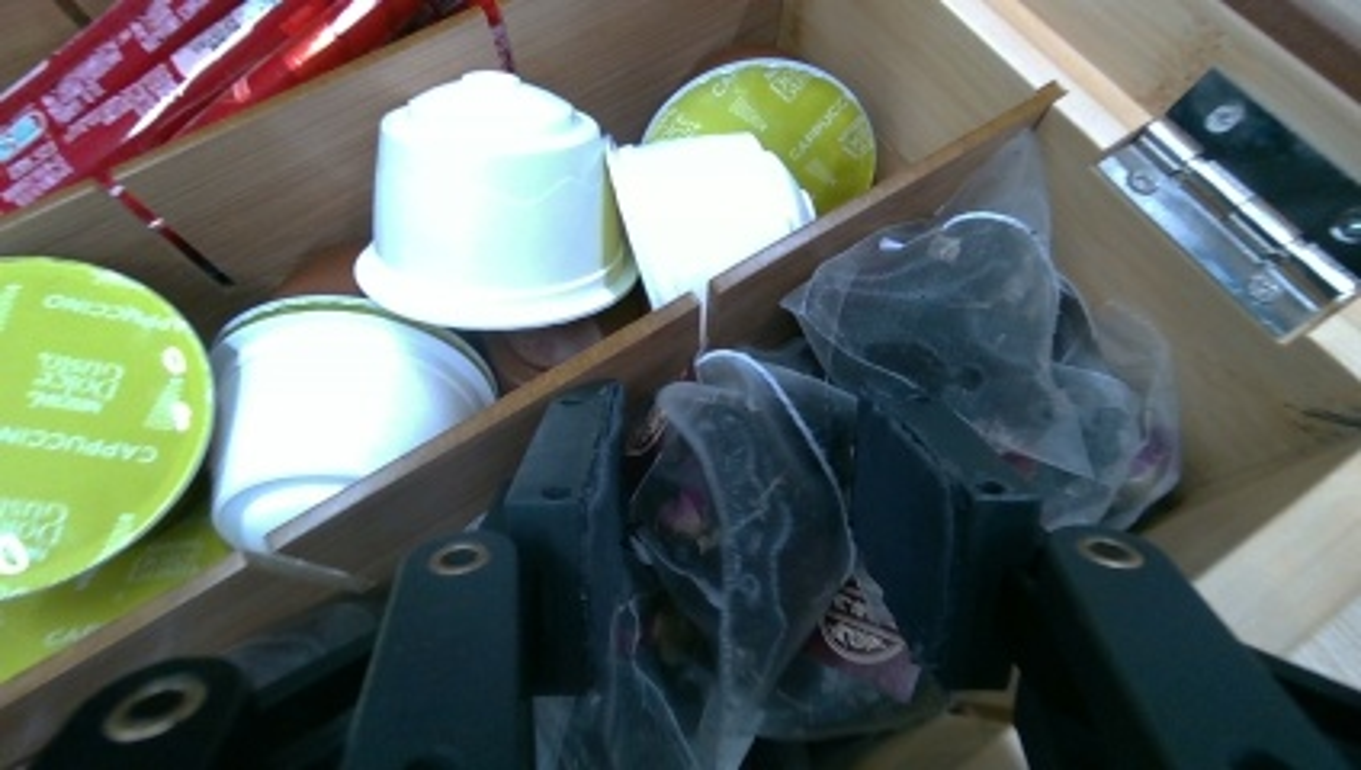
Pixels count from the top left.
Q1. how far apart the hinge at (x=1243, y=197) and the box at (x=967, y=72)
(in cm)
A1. 4.8 cm.

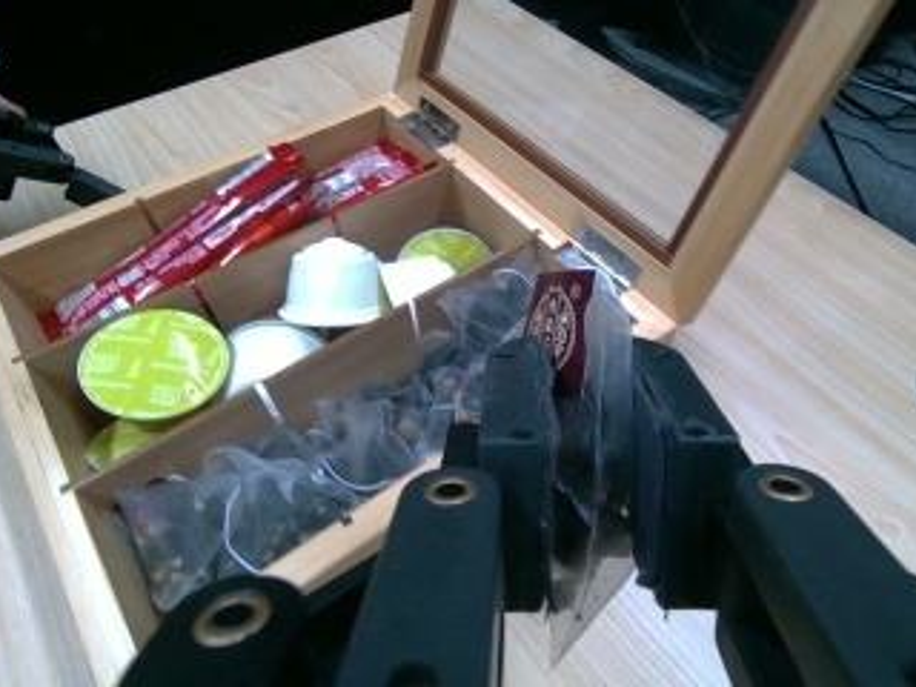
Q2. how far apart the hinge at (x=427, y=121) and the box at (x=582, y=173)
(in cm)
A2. 10.6 cm.

